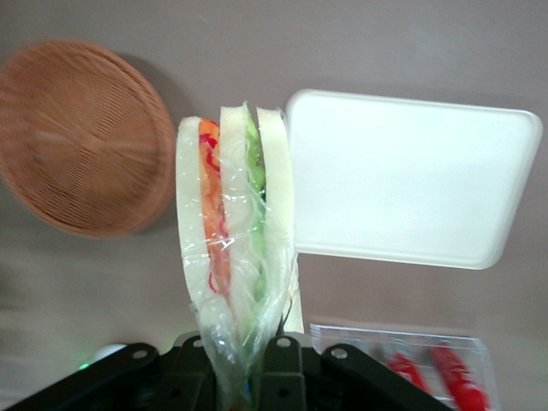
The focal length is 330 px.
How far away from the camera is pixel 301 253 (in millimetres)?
590

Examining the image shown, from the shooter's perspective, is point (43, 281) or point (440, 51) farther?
point (43, 281)

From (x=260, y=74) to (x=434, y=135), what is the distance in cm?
28.2

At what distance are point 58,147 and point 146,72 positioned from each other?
0.195 meters

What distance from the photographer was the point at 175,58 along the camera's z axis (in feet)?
1.631

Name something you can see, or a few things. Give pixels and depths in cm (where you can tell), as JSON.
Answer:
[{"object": "clear-wrapped sandwich", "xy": [233, 224]}, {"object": "reddish-brown wicker basket", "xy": [77, 136], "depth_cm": 53.2}, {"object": "cream tray", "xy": [408, 181], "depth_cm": 53.5}]

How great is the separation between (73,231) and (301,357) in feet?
1.807

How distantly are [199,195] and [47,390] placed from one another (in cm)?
7.6

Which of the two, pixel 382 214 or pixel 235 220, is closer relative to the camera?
pixel 235 220

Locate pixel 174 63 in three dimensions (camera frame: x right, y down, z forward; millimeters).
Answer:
(-154, -221, 500)

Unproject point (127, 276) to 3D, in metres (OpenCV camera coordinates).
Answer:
(-0.283, 0.125, 0.627)

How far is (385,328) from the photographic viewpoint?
63.2 cm

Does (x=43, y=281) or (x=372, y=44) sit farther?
(x=43, y=281)

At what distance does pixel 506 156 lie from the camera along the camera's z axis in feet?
1.689

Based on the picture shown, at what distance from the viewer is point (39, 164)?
550mm

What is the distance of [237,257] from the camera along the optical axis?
126mm

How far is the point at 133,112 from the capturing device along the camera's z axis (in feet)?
1.679

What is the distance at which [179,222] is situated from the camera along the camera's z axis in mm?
129
